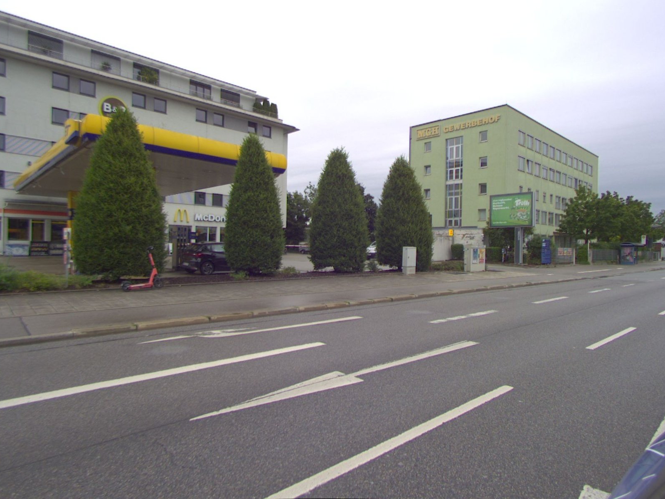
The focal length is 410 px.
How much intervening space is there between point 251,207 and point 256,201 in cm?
33

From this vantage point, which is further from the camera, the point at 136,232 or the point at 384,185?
the point at 384,185

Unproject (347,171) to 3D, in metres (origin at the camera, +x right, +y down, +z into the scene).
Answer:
(0.70, -3.56, 19.48)

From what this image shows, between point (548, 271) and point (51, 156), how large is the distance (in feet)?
100

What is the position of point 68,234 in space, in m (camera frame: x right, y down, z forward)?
(-7.87, -0.42, 12.24)

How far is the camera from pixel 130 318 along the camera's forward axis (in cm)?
820

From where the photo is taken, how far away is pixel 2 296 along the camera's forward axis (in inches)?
392

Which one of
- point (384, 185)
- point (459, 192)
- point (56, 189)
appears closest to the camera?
point (384, 185)

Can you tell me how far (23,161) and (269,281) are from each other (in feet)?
93.4

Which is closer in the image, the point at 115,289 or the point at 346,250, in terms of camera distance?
the point at 115,289

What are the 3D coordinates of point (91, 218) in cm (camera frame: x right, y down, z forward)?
(-712, -89, 1210)

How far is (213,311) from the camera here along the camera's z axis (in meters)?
9.25

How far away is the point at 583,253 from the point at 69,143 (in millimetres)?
47509

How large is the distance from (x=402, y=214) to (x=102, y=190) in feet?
48.2

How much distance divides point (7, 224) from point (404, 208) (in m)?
30.2

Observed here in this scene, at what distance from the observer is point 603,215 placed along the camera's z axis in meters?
44.7

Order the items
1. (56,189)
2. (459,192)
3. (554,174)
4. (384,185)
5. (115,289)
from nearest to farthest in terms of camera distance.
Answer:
(115,289) < (384,185) < (56,189) < (459,192) < (554,174)

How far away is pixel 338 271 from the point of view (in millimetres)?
19169

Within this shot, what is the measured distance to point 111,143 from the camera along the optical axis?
12.5 m

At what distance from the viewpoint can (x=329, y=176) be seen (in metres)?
19.6

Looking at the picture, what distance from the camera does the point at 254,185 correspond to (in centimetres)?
1584

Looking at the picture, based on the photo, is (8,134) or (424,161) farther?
(424,161)

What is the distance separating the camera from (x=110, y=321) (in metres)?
7.84
